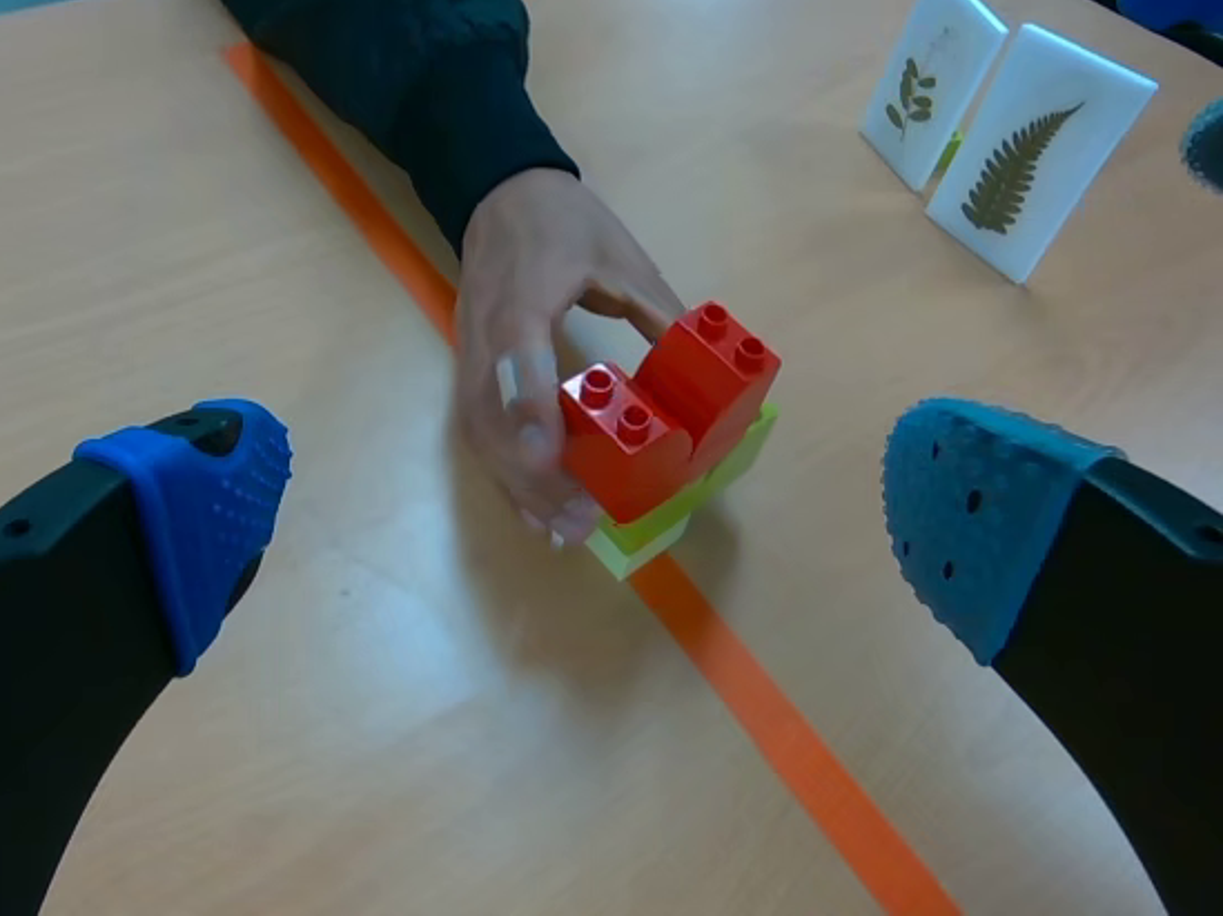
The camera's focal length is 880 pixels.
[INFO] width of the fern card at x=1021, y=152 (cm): 6
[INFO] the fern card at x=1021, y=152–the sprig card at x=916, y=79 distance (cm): 8
